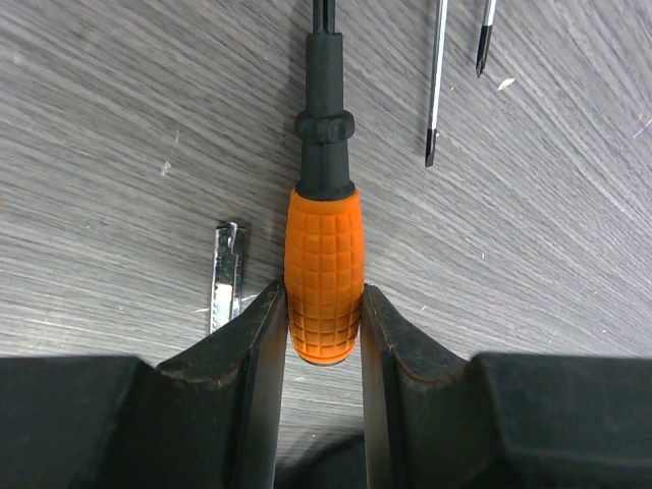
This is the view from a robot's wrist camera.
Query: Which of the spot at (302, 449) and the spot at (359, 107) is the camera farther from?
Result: the spot at (302, 449)
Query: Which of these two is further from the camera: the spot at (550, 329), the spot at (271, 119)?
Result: the spot at (550, 329)
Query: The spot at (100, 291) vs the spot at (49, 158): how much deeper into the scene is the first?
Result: ~0.026 metres
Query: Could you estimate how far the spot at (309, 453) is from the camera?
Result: ~0.228 metres
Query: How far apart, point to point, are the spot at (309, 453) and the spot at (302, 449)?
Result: ~0.007 metres
